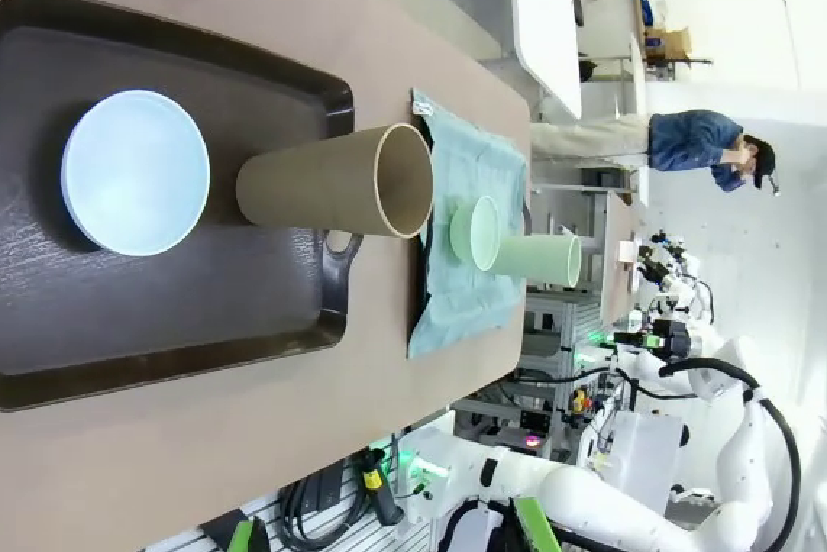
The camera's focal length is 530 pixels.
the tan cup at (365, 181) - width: 7 cm
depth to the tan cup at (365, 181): 37 cm
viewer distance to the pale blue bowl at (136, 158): 34 cm
